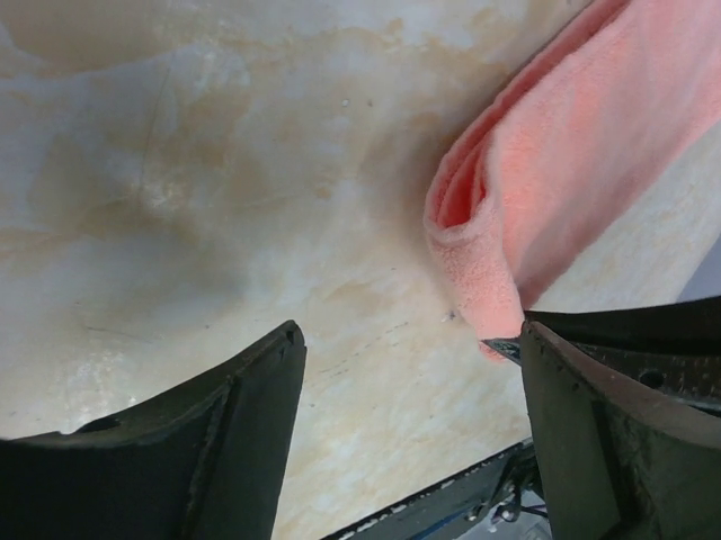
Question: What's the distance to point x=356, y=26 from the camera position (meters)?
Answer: roughly 0.133m

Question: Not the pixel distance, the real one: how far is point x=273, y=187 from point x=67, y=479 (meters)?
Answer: roughly 0.104m

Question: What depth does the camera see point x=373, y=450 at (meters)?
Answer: roughly 0.281m

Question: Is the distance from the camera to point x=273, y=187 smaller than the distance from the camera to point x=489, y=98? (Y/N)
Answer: Y

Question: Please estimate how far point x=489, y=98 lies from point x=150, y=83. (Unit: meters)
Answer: roughly 0.121m

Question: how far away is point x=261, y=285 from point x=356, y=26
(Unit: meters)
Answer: roughly 0.083m

